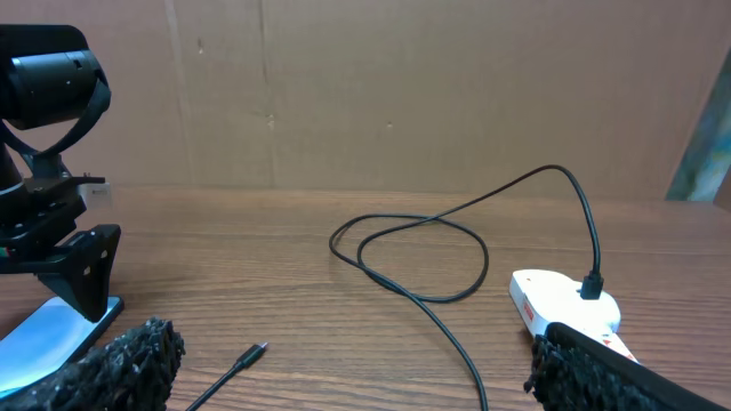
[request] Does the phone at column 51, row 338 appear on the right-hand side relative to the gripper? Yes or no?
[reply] no
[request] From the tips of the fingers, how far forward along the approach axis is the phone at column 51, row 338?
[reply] Roughly 0.169 meters ahead of the tips.
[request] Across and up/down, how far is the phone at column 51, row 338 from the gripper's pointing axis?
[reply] Move 0.272 meters to the left and 0.169 meters down.
